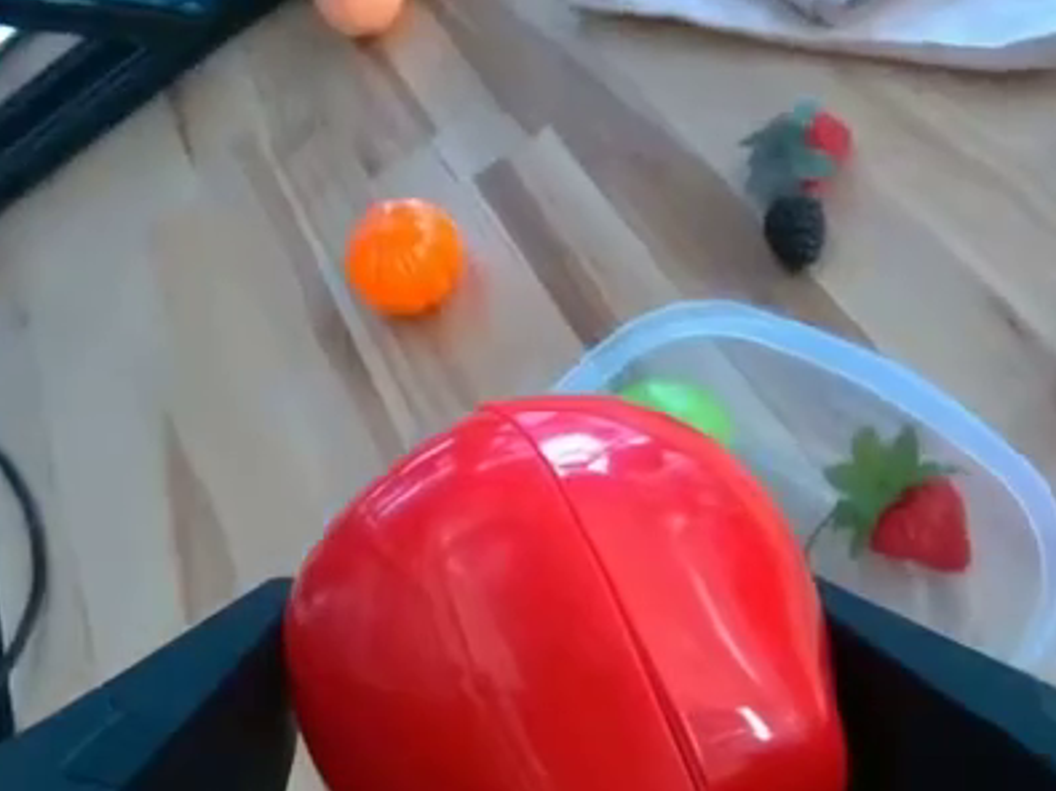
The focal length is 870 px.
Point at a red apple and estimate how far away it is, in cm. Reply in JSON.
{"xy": [573, 666], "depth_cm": 7.5}
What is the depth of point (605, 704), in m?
0.07
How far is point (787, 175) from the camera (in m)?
0.33
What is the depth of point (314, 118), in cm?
47.7
